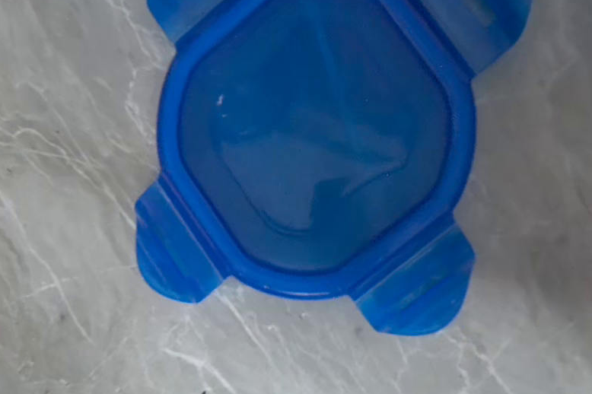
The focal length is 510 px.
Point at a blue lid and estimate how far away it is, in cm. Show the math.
Location: (329, 57)
Edges: (159, 112), (473, 136)
Size in pixels = √((473 − 159)² + (136 − 112)²) = 315 px
Actual size ≈ 8.5 cm
Distance = focal length × actual size ÷ size in pixels = 510 × 8.5 ÷ 315 = 13.8 cm
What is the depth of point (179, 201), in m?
0.14
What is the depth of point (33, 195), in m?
0.16
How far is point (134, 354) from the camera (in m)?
0.16
